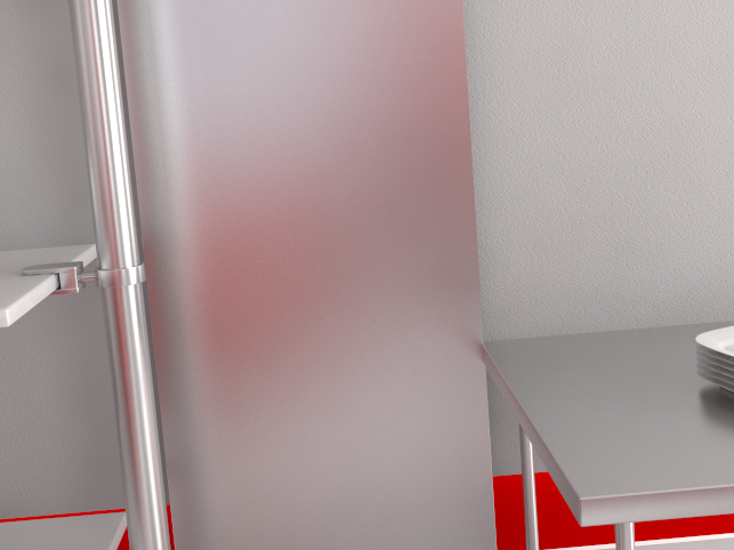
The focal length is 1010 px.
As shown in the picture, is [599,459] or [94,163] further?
[94,163]

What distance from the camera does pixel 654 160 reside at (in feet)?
6.19

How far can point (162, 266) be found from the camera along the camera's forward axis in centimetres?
181

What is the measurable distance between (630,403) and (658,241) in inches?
20.4

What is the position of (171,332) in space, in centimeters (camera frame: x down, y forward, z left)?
(10, 183, 35)

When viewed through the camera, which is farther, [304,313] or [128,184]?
[304,313]

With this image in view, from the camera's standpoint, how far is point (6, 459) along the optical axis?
1.93 m

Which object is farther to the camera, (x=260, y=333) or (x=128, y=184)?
(x=260, y=333)

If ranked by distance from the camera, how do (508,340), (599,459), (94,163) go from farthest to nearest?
(508,340)
(94,163)
(599,459)

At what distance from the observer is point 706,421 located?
1.40m

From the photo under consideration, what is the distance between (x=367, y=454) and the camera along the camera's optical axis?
1894 mm

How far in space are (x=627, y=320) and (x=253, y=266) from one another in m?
0.72

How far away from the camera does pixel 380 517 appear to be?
6.29 feet

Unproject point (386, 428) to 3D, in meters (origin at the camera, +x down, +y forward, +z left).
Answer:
(0.28, 1.89, -0.04)

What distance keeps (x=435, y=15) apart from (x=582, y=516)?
930 millimetres

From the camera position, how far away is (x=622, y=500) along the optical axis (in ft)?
3.90

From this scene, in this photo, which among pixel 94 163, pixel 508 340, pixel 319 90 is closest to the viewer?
pixel 94 163

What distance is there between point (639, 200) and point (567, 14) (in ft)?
1.22

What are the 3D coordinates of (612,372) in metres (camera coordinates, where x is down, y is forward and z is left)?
(0.16, 1.64, -0.39)

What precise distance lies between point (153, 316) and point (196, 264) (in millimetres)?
124

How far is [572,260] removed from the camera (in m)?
1.92

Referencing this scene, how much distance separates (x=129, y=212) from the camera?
1532 millimetres

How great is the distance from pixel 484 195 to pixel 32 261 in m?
0.81
